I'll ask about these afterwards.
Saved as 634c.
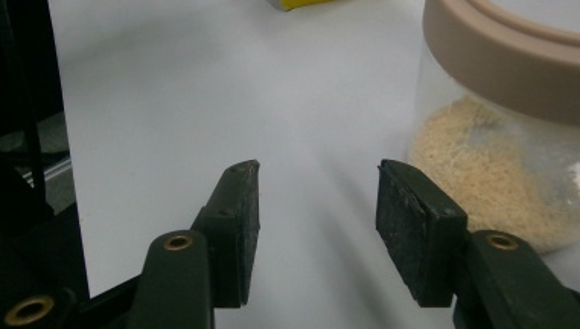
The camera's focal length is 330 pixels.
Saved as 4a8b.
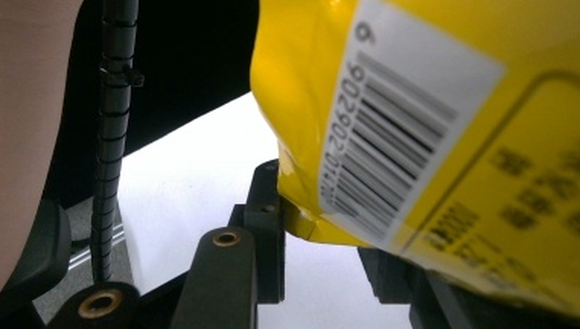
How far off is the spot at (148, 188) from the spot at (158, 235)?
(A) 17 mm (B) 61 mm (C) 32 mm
B
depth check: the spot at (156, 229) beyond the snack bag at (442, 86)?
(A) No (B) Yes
B
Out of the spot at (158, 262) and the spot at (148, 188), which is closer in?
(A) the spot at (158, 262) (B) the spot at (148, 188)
A
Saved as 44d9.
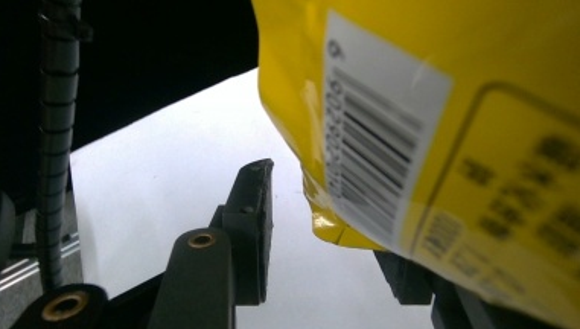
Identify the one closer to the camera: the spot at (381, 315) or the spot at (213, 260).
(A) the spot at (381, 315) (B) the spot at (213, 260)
B
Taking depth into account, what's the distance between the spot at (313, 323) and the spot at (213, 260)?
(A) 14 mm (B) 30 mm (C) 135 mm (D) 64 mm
C
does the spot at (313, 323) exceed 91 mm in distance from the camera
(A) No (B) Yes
B
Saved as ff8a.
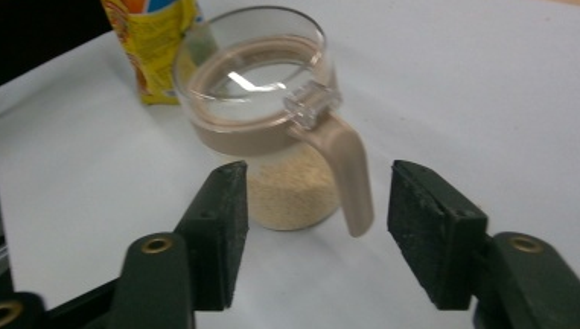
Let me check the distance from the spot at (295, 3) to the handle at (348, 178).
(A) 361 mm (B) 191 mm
A
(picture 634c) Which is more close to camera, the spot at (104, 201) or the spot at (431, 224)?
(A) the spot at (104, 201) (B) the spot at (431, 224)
B
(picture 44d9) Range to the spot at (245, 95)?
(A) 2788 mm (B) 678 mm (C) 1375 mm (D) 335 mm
D
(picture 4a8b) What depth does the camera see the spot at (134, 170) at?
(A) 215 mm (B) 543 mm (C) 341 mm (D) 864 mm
C
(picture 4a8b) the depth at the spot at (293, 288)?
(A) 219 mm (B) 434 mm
A
